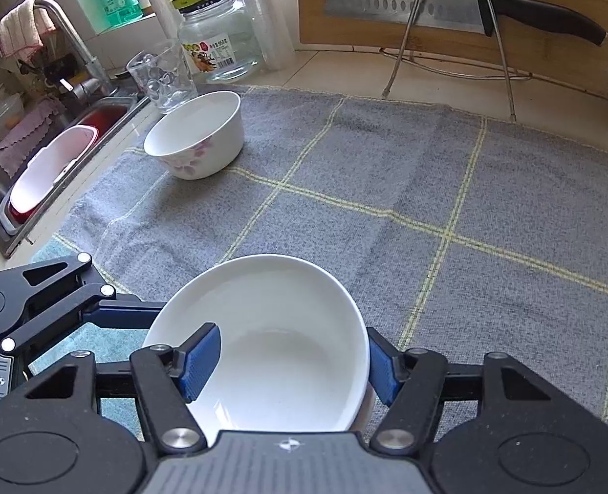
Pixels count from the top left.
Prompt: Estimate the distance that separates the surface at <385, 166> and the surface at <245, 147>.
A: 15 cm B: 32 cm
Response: A

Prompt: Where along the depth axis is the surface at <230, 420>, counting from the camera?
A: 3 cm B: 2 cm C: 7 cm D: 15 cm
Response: D

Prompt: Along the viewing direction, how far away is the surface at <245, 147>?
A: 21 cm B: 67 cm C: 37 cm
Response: C

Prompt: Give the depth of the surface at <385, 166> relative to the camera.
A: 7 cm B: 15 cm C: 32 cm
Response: C

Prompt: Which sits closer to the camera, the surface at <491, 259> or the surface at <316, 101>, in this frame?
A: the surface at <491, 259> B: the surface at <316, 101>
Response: A

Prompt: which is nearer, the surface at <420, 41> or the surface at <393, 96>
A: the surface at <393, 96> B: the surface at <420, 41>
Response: B

